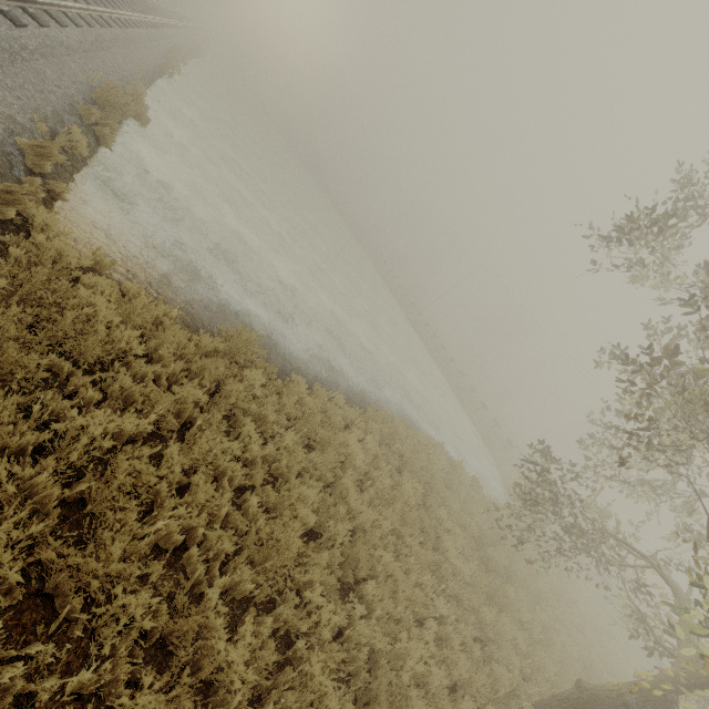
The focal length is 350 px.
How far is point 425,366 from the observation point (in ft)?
95.7

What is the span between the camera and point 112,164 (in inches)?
346

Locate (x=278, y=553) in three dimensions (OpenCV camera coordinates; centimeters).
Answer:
(-98, 256, 456)

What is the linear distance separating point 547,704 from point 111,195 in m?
13.8

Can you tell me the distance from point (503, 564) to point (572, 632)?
451 cm

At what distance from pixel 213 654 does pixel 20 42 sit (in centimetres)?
1125

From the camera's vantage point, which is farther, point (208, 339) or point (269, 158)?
point (269, 158)

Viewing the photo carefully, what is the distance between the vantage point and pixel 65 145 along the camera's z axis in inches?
262

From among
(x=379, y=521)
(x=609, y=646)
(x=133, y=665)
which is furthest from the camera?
(x=609, y=646)

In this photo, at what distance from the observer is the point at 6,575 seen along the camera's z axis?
2578 mm

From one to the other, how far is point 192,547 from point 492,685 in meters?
6.79

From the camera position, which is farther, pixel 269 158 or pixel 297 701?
pixel 269 158

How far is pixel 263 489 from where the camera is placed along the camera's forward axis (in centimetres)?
543

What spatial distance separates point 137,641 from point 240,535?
162 centimetres

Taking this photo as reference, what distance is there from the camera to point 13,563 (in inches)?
104

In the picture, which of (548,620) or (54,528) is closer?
(54,528)

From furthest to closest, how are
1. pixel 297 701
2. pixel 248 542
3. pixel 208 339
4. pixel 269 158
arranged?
pixel 269 158 > pixel 208 339 > pixel 248 542 > pixel 297 701

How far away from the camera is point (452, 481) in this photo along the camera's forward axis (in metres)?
12.1

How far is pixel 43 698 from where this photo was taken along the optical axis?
2.53m
